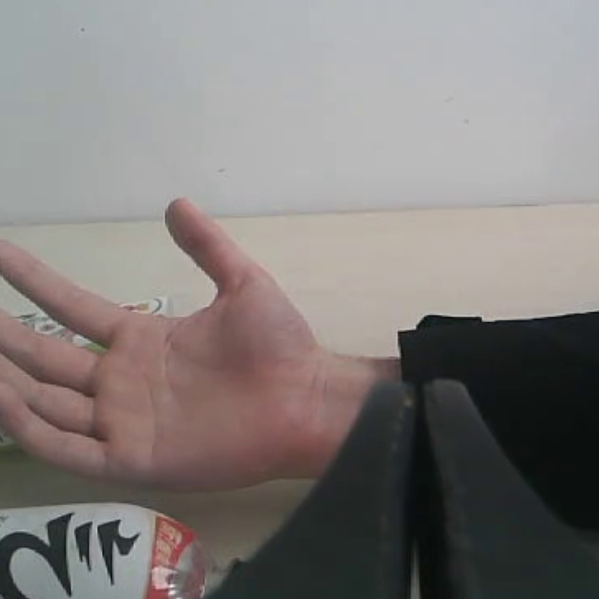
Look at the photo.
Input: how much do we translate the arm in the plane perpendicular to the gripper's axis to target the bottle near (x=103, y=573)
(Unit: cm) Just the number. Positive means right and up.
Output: -10.7, -14.0
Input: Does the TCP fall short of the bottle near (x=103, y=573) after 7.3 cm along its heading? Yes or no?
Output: Yes.
